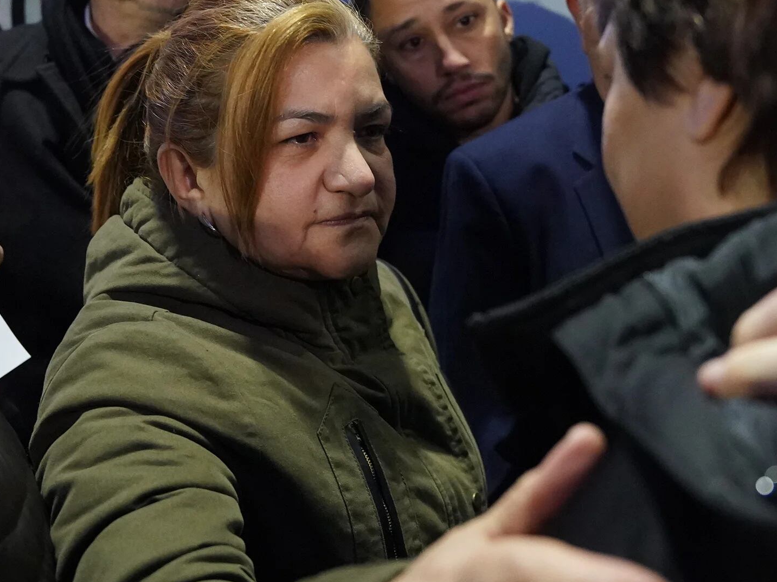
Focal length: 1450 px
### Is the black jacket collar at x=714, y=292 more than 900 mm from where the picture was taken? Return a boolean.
false

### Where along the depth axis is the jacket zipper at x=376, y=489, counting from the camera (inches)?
44.5 in.

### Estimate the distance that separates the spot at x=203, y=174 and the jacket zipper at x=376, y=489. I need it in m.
Around 0.305 m.

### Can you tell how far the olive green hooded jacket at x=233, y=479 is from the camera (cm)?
106.3 cm.

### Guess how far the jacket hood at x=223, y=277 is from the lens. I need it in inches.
It's roughly 45.7 in from the lens.

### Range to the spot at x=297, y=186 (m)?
Maybe 1.219 m.

